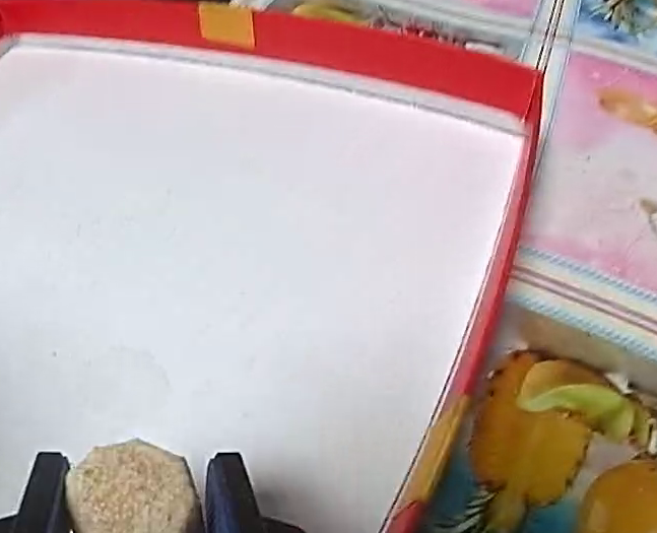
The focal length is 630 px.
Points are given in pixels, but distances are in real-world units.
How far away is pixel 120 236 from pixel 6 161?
73mm

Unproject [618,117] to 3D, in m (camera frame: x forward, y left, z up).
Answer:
(0.233, -0.123, 0.061)

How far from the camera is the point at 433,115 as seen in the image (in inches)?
8.84

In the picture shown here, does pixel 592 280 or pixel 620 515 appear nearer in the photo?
pixel 620 515

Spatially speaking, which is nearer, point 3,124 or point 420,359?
point 420,359

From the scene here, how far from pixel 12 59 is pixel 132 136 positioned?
4.32 inches

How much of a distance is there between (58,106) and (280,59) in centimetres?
9.6

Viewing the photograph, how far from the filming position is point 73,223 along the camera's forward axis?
0.196 metres

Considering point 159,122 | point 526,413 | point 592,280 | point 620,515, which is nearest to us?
point 620,515

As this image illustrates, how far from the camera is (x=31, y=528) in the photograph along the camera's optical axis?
81mm

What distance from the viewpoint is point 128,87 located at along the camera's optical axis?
24.4 centimetres

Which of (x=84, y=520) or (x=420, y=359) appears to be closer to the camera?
(x=84, y=520)

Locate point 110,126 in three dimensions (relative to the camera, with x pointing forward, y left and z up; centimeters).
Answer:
(22.9, 8.3, 5.6)

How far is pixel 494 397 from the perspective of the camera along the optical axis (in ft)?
0.530

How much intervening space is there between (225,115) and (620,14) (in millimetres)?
221

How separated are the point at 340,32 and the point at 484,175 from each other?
7.2 cm

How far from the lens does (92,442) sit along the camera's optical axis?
0.485ft

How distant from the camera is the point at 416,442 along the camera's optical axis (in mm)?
150

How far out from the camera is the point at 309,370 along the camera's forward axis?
0.162 m

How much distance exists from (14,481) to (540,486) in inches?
5.34

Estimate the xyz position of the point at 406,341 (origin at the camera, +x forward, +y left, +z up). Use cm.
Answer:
(16.8, -2.2, -2.0)

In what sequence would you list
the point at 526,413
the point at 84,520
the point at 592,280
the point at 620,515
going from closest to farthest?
1. the point at 84,520
2. the point at 620,515
3. the point at 526,413
4. the point at 592,280

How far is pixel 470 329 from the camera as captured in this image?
0.539 feet
